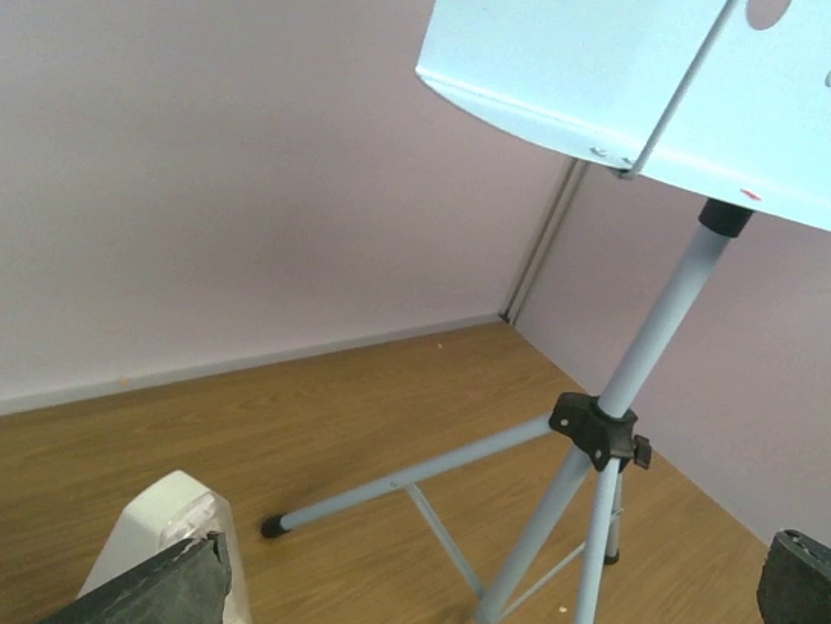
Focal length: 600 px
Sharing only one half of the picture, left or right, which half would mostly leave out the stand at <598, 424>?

Left.

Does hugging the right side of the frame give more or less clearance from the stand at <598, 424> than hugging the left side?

Less.

